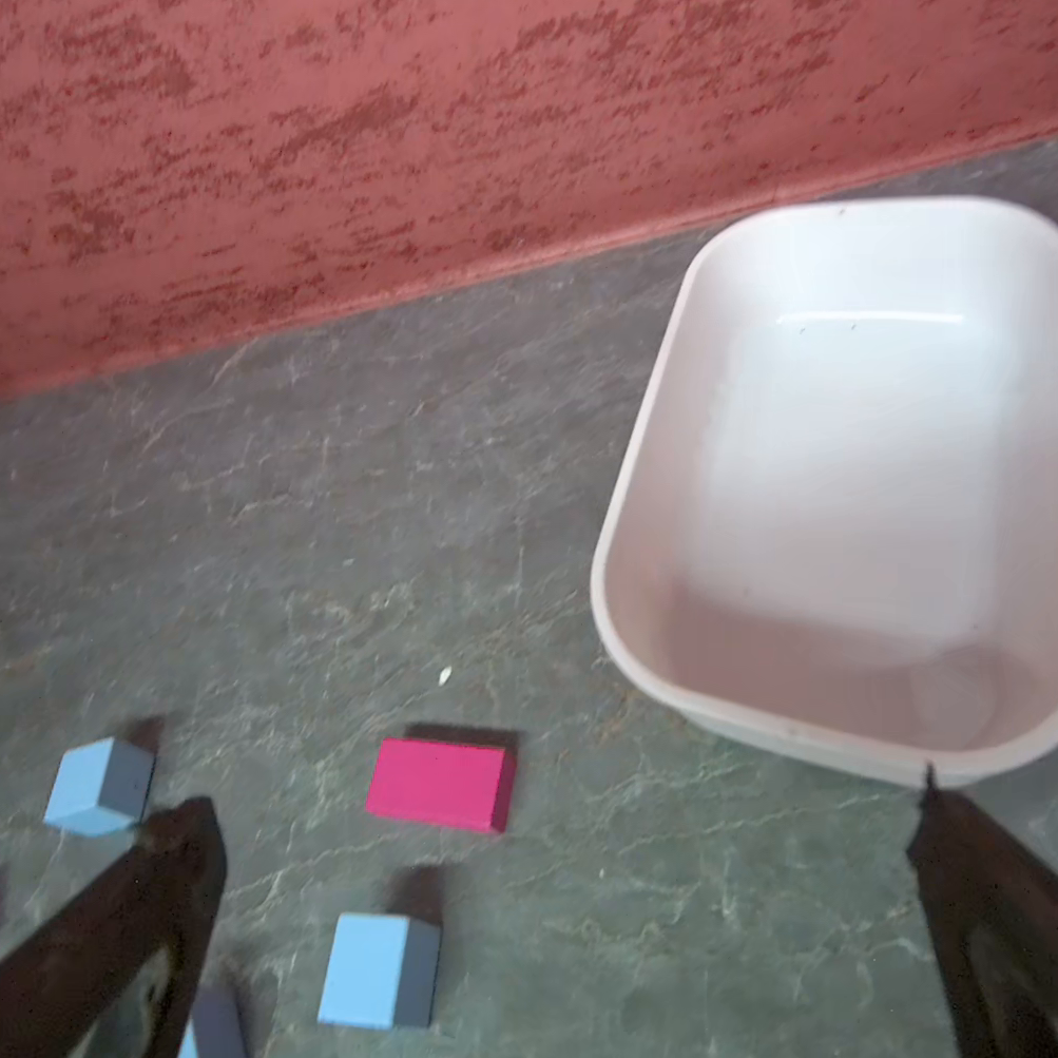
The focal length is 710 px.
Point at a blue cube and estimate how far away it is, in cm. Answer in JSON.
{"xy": [380, 972], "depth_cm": 25.1}
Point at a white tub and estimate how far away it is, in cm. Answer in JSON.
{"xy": [854, 480], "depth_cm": 33.5}
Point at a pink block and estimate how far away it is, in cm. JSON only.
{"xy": [438, 784], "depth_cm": 29.9}
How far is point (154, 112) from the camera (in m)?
0.46
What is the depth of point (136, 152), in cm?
48.0
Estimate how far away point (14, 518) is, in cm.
53.6
